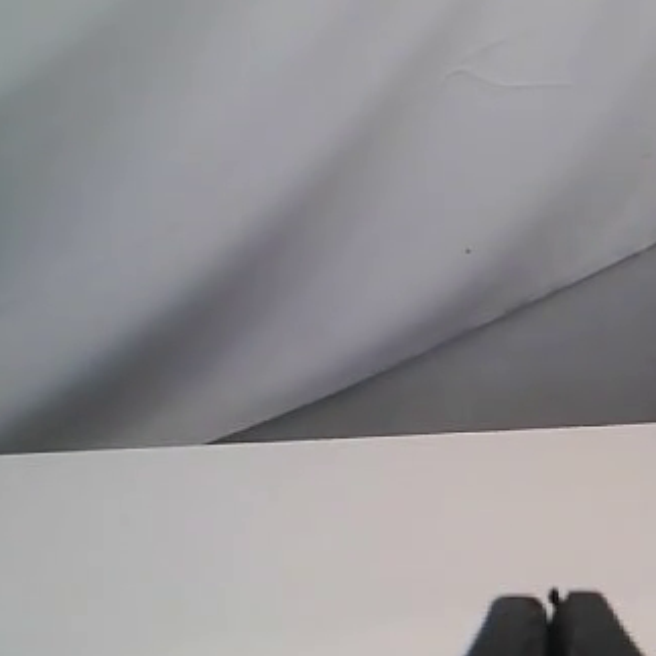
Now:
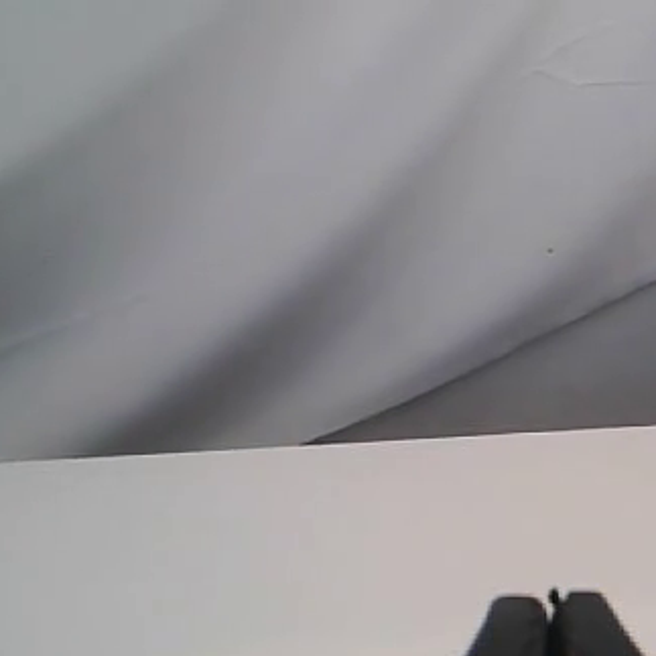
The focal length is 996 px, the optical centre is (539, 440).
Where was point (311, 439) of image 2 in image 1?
[222, 437]
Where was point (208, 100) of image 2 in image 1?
[112, 88]
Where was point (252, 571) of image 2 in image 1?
[150, 573]
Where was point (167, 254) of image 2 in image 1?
[68, 246]
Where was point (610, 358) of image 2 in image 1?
[527, 360]
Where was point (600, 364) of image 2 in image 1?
[517, 366]
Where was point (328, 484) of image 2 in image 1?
[232, 484]
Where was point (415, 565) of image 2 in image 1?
[320, 566]
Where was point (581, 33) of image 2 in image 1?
[499, 34]
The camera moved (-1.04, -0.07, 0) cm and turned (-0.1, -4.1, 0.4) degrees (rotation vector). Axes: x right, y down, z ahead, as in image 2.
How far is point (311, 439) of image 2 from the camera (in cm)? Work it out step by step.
Match in image 1: (222, 437)
Lens distortion: small
Corrected for the turn = (222, 437) rotated by (0.1, 4.1, -0.4) degrees = (299, 437)
Shift in x = 299 - 311 = -12 px
Pixels from centre = 299 - 539 = -240 px
Depth = (focal length * move right - pixels from centre * move ahead) / shift = (996 * (-1.04) - (-240) * 0) / (-12) = (-1035.84 - 0) / (-12) = -1035.84 / (-12) = 86.3 cm
